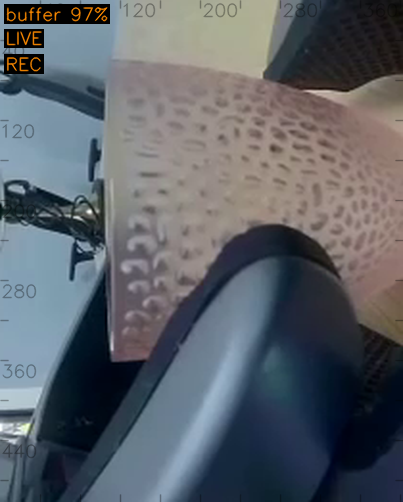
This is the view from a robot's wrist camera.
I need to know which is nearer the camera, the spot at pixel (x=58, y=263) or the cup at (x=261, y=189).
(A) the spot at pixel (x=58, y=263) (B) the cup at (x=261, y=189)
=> (B) the cup at (x=261, y=189)
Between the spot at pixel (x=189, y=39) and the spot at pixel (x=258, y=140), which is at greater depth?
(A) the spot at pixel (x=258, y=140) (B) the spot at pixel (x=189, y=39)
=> (B) the spot at pixel (x=189, y=39)
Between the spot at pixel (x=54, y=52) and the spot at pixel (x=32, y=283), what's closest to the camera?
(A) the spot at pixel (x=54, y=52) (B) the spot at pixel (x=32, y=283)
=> (A) the spot at pixel (x=54, y=52)
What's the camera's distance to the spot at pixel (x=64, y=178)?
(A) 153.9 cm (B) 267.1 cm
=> (A) 153.9 cm
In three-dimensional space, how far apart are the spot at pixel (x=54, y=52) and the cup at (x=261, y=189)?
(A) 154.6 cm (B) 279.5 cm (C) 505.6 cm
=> (A) 154.6 cm
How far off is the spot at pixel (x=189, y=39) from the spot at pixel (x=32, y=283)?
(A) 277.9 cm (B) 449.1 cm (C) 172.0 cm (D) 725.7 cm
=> (C) 172.0 cm
